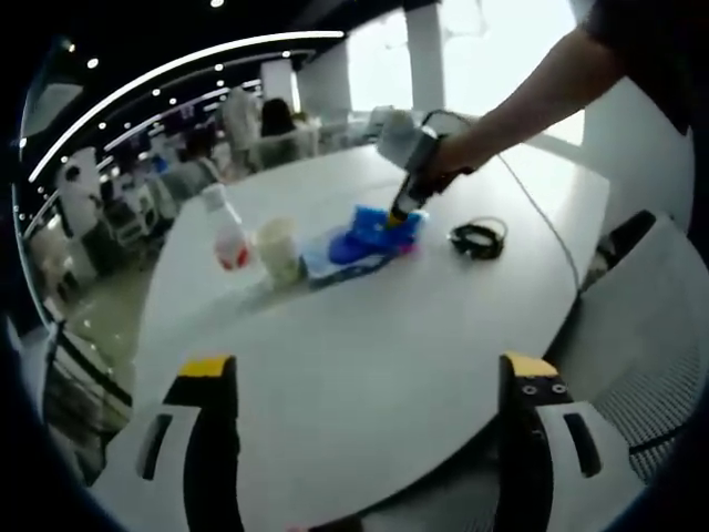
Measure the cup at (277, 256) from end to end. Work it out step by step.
Real span ≈ 9.9 cm
Edge pixels: (272, 221), (282, 285)
Span in pixels = √((282 − 272)² + (285 − 221)²) = 65 px
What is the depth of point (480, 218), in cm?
46.7
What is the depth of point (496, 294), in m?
0.295
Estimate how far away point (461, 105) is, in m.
2.184
